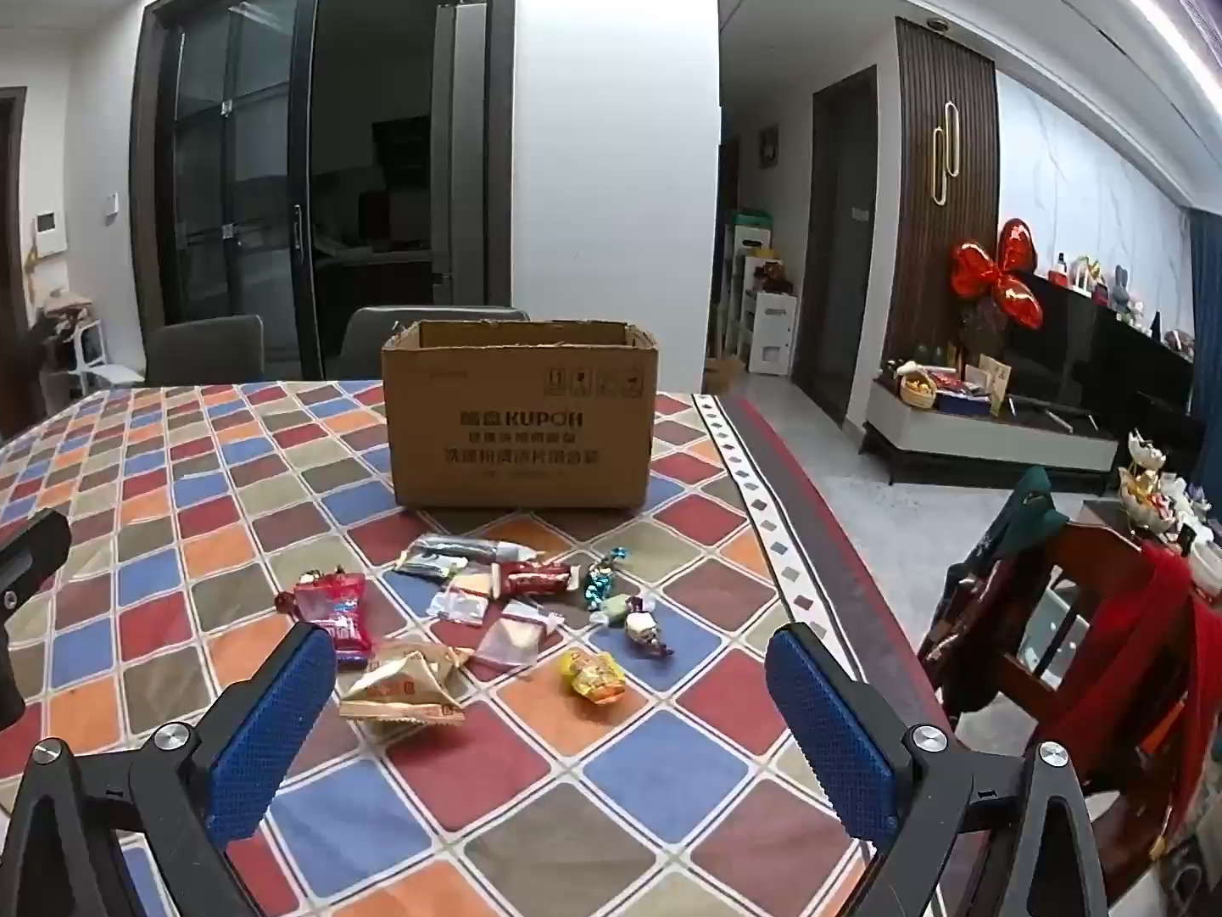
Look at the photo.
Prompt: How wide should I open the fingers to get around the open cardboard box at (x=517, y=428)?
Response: 22.8 centimetres.

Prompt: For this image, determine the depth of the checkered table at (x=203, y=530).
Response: 43.2 centimetres.

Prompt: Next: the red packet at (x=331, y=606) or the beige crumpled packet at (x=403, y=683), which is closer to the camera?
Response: The beige crumpled packet.

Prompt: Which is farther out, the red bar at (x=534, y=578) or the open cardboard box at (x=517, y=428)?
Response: The open cardboard box.

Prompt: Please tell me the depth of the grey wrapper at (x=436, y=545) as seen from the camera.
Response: 40.9 centimetres.

